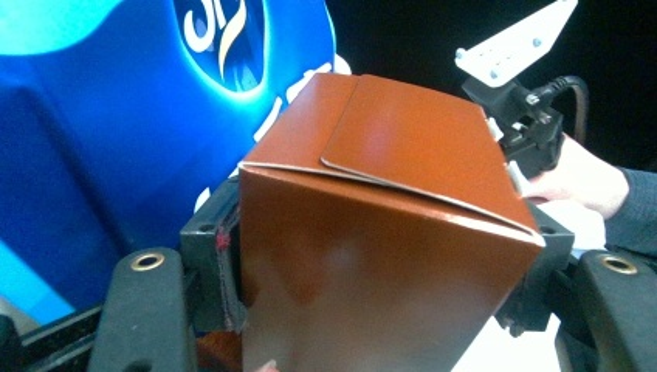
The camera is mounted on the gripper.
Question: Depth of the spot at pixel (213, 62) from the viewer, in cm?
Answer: Close to 9.4cm.

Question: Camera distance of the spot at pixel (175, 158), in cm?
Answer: Roughly 7.9cm.

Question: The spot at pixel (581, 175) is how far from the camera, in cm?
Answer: I'd say 24.9cm.

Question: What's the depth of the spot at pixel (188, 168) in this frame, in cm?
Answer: Maybe 8.3cm.

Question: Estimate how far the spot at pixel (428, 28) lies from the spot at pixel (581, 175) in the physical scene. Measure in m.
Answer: I get 0.541m.

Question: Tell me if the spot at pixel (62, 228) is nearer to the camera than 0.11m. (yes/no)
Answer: Yes.

